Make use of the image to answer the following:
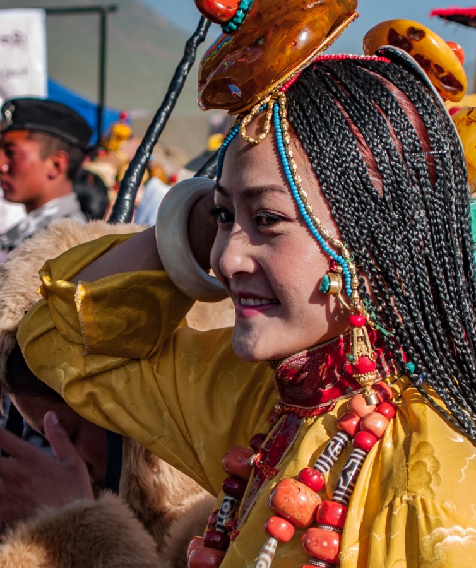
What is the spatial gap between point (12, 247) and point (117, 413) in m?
2.41

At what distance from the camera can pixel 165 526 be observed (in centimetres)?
187

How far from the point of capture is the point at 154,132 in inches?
84.5

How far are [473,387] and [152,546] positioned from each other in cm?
86

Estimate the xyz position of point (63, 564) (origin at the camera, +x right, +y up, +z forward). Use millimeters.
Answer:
(-388, -623, 1557)

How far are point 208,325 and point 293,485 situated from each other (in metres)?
0.87

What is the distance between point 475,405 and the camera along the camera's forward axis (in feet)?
4.05

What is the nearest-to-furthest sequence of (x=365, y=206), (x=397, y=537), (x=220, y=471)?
(x=397, y=537), (x=365, y=206), (x=220, y=471)

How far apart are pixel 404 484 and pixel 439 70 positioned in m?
0.83

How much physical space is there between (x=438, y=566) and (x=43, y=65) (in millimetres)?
7012

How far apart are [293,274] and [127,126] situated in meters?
9.85

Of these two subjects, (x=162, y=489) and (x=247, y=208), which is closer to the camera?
(x=247, y=208)

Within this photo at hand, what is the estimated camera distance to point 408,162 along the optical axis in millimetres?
1275

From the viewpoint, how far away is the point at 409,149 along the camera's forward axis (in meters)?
1.28

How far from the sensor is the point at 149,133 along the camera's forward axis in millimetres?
2147

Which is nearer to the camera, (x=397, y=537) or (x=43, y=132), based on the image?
(x=397, y=537)

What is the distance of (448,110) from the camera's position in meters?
1.56

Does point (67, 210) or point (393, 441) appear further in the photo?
point (67, 210)

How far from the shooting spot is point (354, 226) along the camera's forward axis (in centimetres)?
125

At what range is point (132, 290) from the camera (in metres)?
1.72

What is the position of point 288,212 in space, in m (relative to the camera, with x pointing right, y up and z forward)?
(0.09, 0.13, 1.25)

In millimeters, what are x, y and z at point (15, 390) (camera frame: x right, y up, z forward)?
(-598, -286, 1878)

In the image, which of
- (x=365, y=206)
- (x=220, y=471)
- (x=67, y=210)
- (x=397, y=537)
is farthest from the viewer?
(x=67, y=210)
